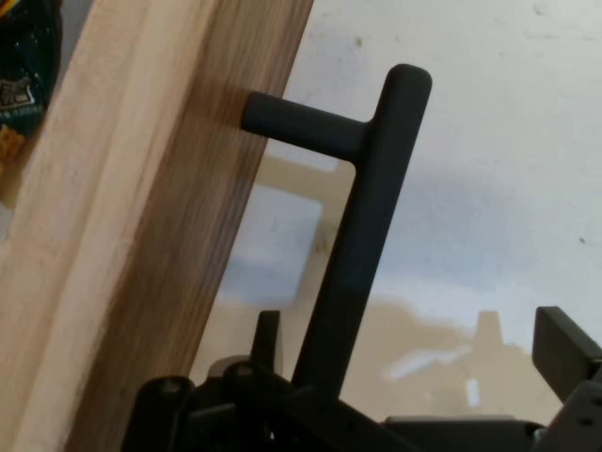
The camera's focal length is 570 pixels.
Kindly provide the distance between the handle @ (362, 235) and the spot at (232, 240). 3.5 inches
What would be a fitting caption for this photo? A robot gripper reaches toward a black bar handle on a wooden drawer.
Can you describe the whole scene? A black bar handle sticks out from the front of a wooden drawer or box, seen from above with a pale, lightly marked surface below. Black gripper parts reach in from the bottom and right edges, and shadows fall across the pale surface. At the upper left, part of a dark green package is visible beyond the wooden edge.
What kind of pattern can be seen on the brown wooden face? It has a streaky wood grain running along its length.
